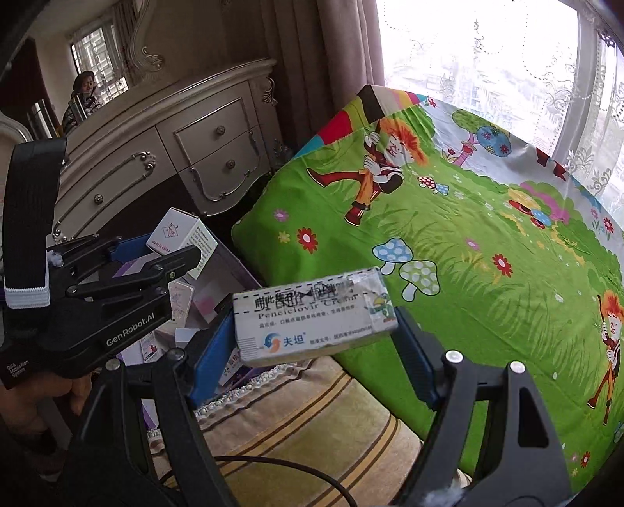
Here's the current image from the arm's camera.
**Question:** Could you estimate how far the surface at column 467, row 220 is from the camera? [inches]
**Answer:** about 12.9 inches

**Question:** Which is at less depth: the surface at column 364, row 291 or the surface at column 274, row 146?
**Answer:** the surface at column 364, row 291

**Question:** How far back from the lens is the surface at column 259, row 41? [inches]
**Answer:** about 22.2 inches

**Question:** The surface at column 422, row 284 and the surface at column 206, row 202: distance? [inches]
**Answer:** about 23.8 inches

